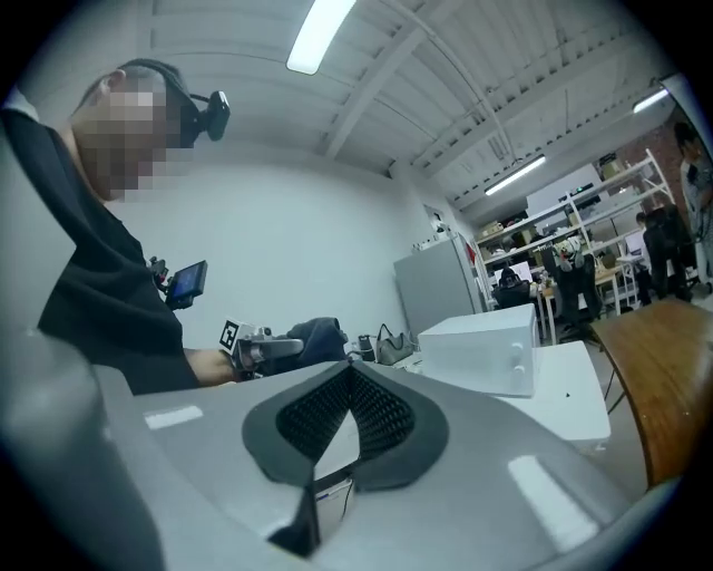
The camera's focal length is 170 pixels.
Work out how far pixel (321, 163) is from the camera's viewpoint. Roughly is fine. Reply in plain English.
Seen from the camera, pixel (321, 163) lies at a depth of 1.4m.
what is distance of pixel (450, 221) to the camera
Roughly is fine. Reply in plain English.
The depth at pixel (450, 221) is 2.1m.
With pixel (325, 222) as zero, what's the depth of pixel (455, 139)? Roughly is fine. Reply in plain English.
With pixel (325, 222) set to zero depth, pixel (455, 139) sits at 0.3m.
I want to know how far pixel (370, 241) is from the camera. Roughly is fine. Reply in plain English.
Along the camera's viewing axis, pixel (370, 241) is 1.5m out.
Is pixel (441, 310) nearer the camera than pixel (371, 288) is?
yep
